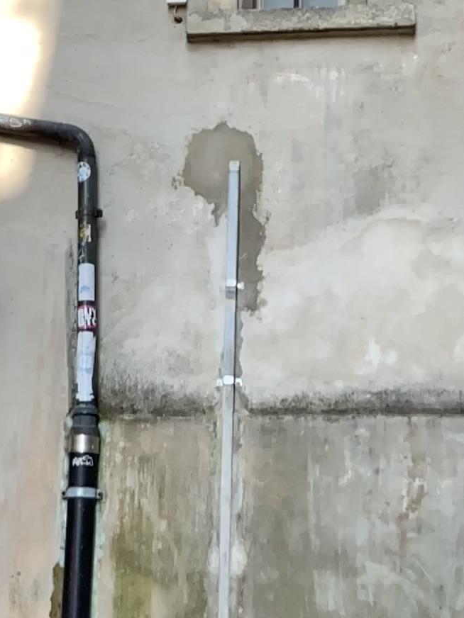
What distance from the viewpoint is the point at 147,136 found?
4695mm

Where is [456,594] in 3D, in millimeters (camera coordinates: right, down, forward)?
(807, 1025, 4084)

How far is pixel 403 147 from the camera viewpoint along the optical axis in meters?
4.61

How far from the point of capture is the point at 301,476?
14.0ft

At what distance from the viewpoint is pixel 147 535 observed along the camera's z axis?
13.9ft

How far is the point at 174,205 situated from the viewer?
4.62m

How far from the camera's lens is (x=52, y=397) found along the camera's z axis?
441 cm

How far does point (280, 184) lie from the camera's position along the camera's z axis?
4605mm

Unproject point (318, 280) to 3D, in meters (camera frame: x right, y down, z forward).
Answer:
(0.33, -0.11, 4.50)

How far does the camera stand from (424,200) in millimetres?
4554

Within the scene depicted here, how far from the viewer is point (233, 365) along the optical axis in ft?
14.5
